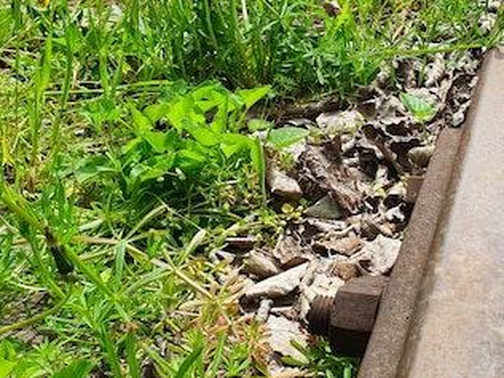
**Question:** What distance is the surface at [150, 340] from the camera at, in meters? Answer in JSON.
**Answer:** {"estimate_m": 0.599}

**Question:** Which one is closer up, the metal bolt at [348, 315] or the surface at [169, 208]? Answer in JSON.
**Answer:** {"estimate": "metal bolt at [348, 315]"}

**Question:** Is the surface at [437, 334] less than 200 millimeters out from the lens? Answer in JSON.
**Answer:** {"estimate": false}

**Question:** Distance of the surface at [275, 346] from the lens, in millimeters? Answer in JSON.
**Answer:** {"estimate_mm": 611}

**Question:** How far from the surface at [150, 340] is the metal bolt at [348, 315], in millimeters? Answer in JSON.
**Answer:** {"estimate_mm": 119}

